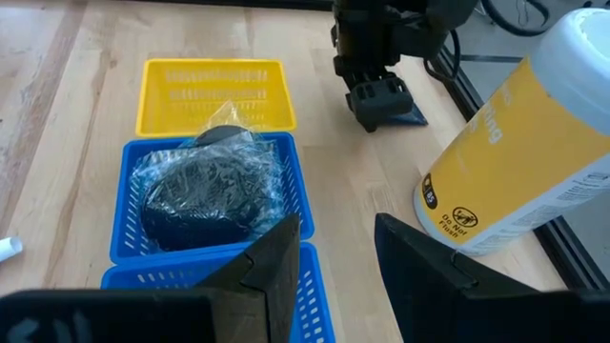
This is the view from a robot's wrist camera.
(1) how far the plain white tube from gripper fingers
Solution: ~28.3 centimetres
